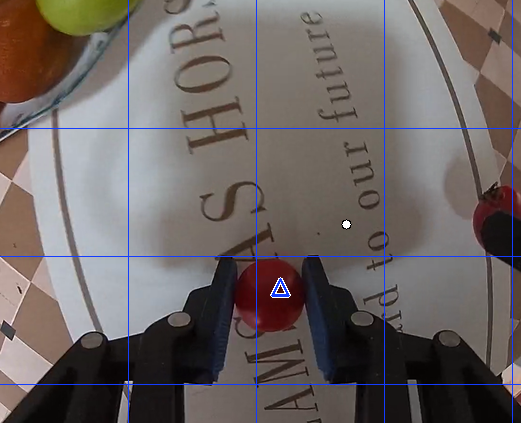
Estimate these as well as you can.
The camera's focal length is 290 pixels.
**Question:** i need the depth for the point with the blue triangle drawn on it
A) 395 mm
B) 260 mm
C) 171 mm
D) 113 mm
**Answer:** D

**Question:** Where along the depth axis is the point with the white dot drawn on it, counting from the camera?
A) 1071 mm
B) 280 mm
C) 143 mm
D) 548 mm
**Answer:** C

